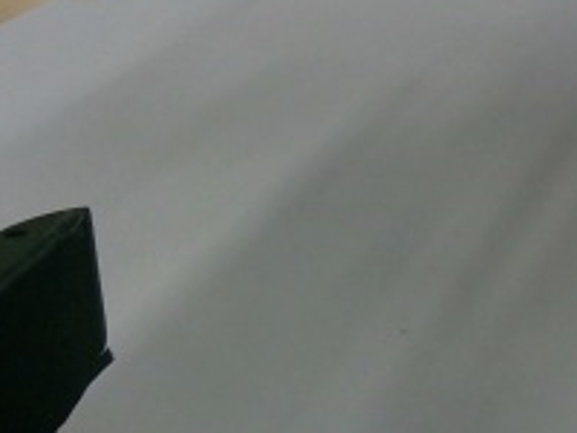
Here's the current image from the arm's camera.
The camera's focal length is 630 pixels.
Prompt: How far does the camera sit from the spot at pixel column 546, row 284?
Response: 9.1 inches

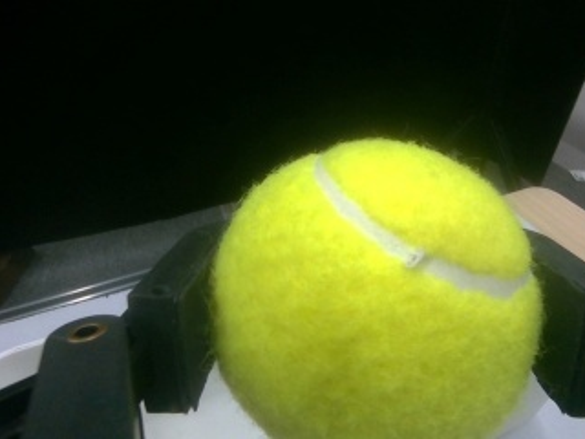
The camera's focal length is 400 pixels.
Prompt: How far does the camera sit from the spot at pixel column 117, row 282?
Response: 47.2 inches

